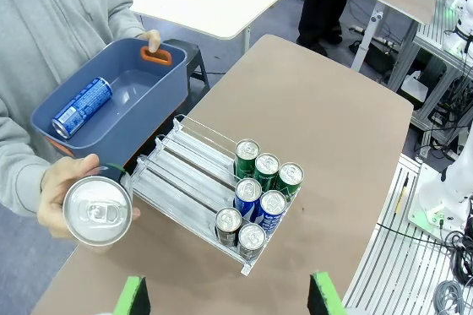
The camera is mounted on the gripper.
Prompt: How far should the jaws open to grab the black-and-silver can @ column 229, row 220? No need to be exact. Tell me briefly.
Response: Something like 5 cm.

